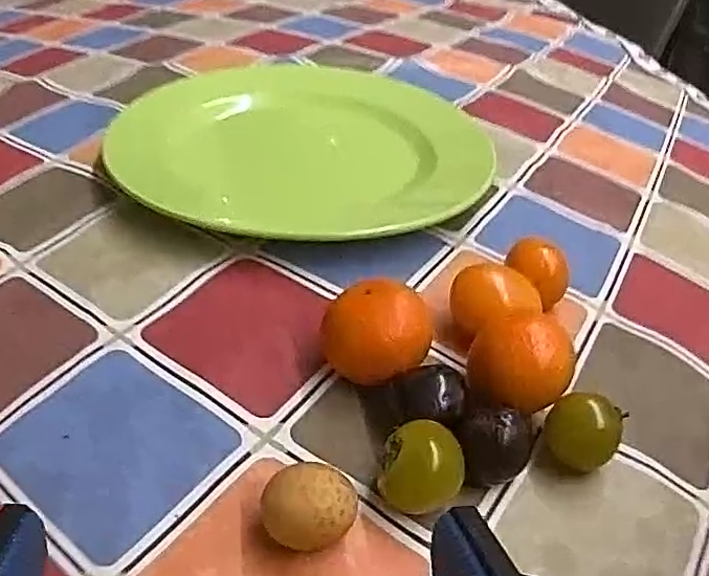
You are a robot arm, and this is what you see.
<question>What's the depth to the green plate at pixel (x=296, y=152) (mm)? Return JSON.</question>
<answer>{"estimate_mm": 370}</answer>
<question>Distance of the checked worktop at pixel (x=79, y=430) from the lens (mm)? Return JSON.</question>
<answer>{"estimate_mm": 205}</answer>
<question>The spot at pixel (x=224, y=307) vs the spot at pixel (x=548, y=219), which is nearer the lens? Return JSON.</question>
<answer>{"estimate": "spot at pixel (x=224, y=307)"}</answer>
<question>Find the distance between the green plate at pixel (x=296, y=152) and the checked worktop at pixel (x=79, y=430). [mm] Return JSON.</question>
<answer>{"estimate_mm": 218}</answer>
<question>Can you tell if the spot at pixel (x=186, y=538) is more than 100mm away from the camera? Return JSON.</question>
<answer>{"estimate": true}</answer>
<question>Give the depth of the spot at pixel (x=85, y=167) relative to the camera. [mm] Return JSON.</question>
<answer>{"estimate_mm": 350}</answer>
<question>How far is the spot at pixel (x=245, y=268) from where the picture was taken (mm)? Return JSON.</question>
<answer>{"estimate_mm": 285}</answer>
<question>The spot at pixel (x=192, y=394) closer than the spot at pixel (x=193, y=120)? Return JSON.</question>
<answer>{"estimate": true}</answer>
